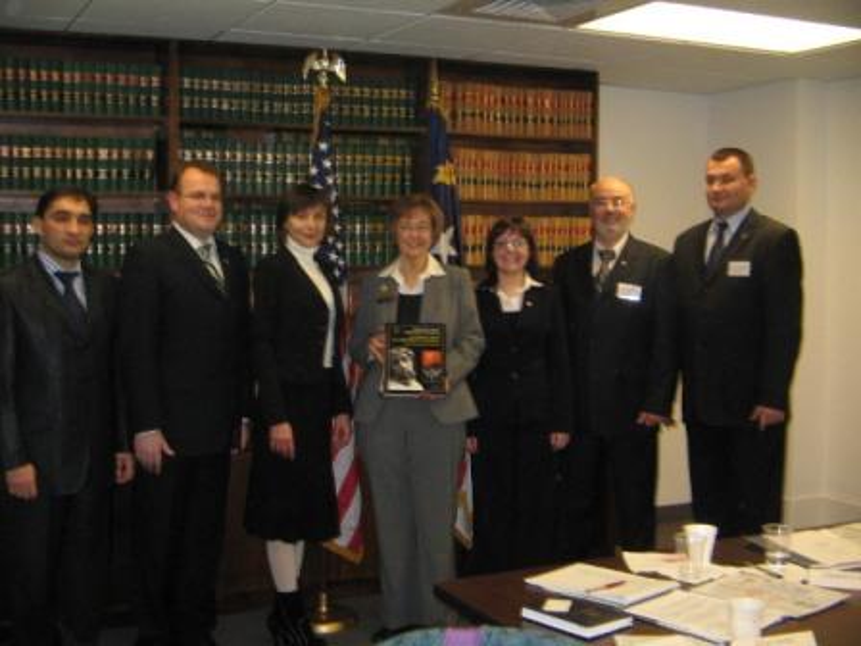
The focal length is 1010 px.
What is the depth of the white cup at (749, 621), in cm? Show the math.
Endpoints: (746, 597), (746, 645)
Real size ≈ 9.0 cm
Apparent size = 645 − 597 = 48 px
Distance from the camera = focal length × real size / apparent size = 1010 × 9.0 / 48 = 189.4 cm
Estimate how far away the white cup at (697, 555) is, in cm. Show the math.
Endpoints: (694, 529), (697, 581)
Real size ≈ 12.1 cm
Apparent size = √((697 − 694)² + (581 − 529)²) = 52 px
Distance from the camera = focal length × real size / apparent size = 1010 × 12.1 / 52 = 235.0 cm
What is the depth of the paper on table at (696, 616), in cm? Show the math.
Endpoints: (627, 609), (782, 619)
Real size ≈ 31.8 cm
Apparent size = √((782 − 627)² + (619 − 609)²) = 155 px
Distance from the camera = focal length × real size / apparent size = 1010 × 31.8 / 155 = 207.2 cm
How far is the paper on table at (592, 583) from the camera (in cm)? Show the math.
Endpoints: (525, 579), (677, 587)
Real size ≈ 34.3 cm
Apparent size = √((677 − 525)² + (587 − 579)²) = 152 px
Distance from the camera = focal length × real size / apparent size = 1010 × 34.3 / 152 = 227.9 cm
